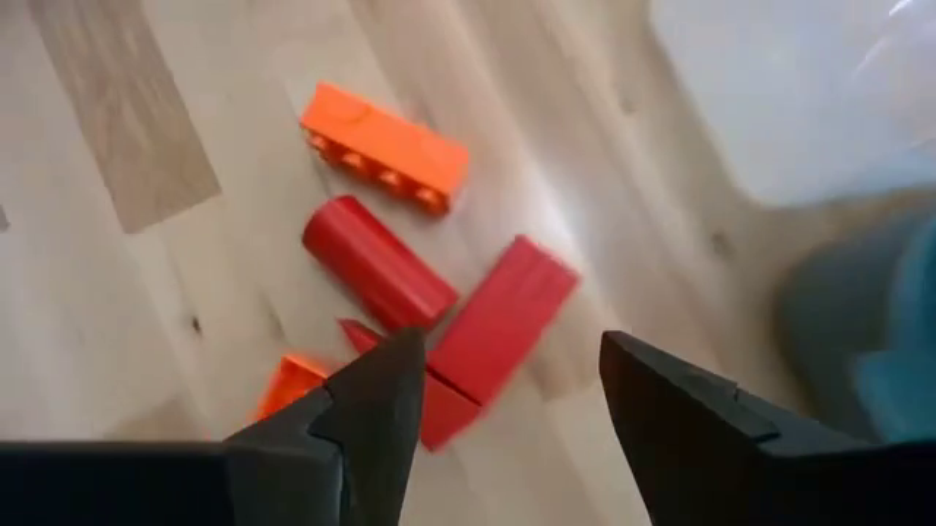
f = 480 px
Does the gripper undershoot the orange block at (361, 138) with its fingertips when it advances 4 centimetres in its pointing direction?
Yes.
On screen, must the orange block at (361, 138) move down or up to reach the smooth red block at (407, 297)?
Down.
Would the smooth red block at (407, 297) have to move left to line up with the gripper?
No.
Looking at this wrist camera image, in which direction, left or right, would the orange block at (361, 138) have to be shifted to sit in line with the gripper?
Right.
